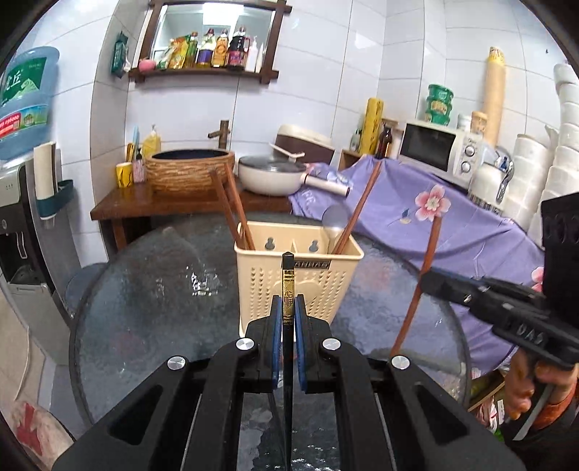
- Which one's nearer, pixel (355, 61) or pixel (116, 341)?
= pixel (116, 341)
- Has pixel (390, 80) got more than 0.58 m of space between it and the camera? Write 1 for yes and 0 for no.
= 1
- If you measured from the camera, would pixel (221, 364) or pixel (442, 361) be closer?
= pixel (221, 364)
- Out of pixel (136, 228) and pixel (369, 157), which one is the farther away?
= pixel (369, 157)
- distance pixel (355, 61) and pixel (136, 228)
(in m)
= 1.530
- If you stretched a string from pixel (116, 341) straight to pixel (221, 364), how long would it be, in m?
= 0.310
